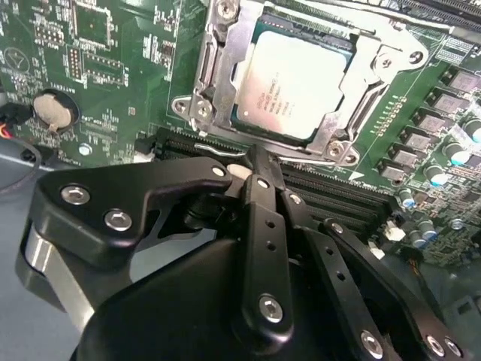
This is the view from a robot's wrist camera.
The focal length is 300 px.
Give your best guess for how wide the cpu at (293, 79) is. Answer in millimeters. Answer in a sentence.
A gripper closing on the cpu at (293, 79) needs an opening of about 45 millimeters.
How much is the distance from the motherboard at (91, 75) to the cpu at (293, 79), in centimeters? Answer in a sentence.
The estimated distance from the cpu at (293, 79) to the motherboard at (91, 75) is 10.1 centimeters.
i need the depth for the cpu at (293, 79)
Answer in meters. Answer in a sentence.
The distance between the lens and the cpu at (293, 79) is 0.130 meters.
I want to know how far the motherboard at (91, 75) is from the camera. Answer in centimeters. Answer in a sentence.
The depth of the motherboard at (91, 75) is 14.9 centimeters.
